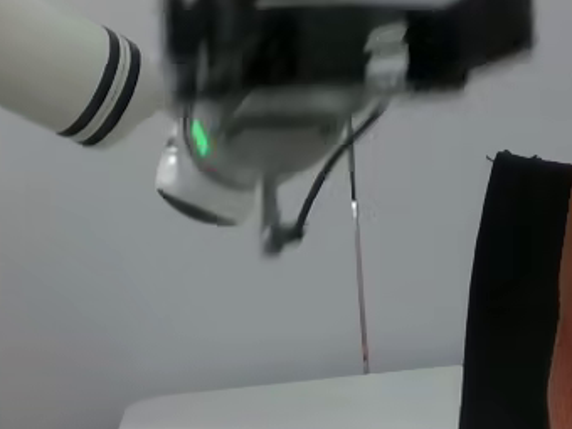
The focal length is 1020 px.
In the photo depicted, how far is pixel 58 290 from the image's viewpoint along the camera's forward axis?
82.3 cm

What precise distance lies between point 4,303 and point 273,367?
220 millimetres

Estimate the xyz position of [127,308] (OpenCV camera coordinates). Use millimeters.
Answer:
(-127, 76, 828)

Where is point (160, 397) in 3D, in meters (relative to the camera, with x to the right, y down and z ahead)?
(-0.097, 0.143, 0.804)

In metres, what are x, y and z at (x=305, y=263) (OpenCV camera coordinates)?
(0.016, 0.040, 0.834)

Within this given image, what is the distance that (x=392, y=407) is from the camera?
2.413 ft

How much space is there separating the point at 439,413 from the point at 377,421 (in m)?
0.045

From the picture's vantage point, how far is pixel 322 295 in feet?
2.747

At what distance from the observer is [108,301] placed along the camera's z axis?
2.711 ft

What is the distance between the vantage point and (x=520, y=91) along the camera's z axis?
0.825 meters

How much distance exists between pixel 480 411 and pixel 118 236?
494 millimetres

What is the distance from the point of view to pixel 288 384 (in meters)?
0.817

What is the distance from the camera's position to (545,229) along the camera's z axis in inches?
13.63

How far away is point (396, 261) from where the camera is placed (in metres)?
0.838

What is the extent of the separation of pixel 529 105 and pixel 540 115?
13mm

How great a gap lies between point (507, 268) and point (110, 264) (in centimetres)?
51.1

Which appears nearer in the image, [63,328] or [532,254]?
[532,254]

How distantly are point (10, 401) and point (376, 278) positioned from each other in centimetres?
30.8

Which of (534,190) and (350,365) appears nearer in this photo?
(534,190)

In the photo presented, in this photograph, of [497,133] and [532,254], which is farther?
[497,133]

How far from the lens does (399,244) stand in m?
0.837
